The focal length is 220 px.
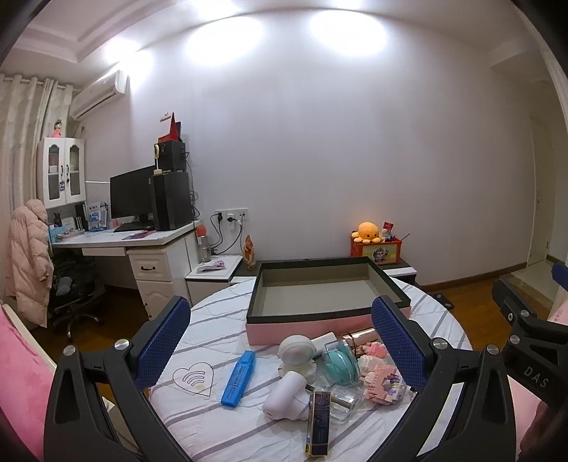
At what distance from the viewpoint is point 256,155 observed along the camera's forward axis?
1.444 metres

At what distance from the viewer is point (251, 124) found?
4.570ft

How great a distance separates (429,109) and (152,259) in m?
2.245

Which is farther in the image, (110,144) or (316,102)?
(110,144)

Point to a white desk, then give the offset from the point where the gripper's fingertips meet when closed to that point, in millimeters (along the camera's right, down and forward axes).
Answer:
[131, 245], offset (-866, 36, 957)

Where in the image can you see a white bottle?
(288,396)

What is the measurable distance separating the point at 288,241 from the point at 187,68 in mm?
1656

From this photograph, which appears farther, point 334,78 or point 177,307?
point 334,78

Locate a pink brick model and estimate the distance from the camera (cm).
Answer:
(385, 382), 20.0 cm

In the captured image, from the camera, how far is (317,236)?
1.542m

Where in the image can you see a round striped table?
[213,419]

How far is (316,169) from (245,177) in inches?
19.66

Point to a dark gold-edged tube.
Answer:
(320, 423)

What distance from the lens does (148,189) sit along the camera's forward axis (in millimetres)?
1383

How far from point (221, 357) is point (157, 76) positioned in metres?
2.112

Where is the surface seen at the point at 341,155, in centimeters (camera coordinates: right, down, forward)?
(43.8, -54.0, 140.0)

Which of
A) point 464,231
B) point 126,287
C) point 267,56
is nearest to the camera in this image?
point 267,56

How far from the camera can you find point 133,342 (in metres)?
0.063

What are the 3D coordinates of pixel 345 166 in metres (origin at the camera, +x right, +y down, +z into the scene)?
(0.468, -0.468, 1.416)

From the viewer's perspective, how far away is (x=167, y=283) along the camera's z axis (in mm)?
1133

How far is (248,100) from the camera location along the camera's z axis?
4.428 feet

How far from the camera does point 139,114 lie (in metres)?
1.416

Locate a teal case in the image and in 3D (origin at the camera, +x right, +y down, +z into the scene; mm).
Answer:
[341,363], at (79, 163, 233)
